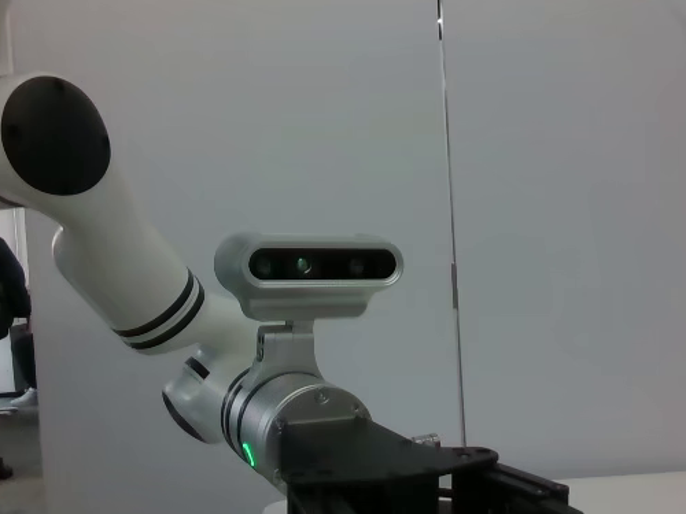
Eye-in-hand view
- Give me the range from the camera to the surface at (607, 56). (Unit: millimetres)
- 787 mm
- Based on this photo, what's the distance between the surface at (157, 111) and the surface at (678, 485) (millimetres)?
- 593 mm
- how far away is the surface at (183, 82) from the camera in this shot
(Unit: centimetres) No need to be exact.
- 79 cm
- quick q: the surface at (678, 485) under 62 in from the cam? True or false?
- True
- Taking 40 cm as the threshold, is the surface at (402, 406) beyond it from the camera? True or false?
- True
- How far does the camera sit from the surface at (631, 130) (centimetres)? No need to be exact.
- 79 cm
